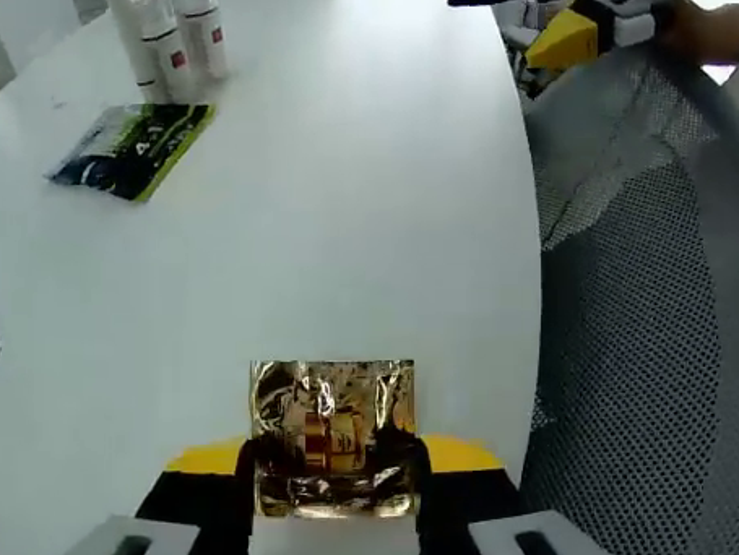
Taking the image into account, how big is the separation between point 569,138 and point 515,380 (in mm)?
232

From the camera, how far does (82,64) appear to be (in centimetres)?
35.3

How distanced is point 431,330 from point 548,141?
237 millimetres

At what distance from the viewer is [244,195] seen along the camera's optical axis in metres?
0.21

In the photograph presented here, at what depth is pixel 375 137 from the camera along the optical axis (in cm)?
25.4

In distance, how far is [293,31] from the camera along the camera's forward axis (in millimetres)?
368

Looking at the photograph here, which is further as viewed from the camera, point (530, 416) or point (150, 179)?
point (150, 179)

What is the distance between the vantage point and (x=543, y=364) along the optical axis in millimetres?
187

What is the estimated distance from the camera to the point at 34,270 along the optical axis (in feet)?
0.55

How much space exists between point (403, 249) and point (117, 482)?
211 millimetres

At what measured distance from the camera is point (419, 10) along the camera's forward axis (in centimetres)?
46.1

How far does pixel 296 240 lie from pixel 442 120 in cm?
17.5

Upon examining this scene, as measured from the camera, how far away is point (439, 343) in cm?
17.7

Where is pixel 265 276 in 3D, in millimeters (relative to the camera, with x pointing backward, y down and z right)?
(-186, -1, -58)

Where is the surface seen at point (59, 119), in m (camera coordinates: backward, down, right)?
(-0.266, -0.210, -0.386)

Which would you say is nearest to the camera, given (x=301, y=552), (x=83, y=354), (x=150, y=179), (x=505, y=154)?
(x=301, y=552)

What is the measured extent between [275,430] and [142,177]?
220mm

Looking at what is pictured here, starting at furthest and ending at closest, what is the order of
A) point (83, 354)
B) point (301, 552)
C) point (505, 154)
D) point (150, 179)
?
1. point (505, 154)
2. point (150, 179)
3. point (83, 354)
4. point (301, 552)

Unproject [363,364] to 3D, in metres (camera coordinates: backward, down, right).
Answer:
(-0.130, 0.034, -0.002)

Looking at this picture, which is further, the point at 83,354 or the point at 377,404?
the point at 83,354

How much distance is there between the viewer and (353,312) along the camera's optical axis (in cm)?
18.1

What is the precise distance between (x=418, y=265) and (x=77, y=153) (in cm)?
33.5
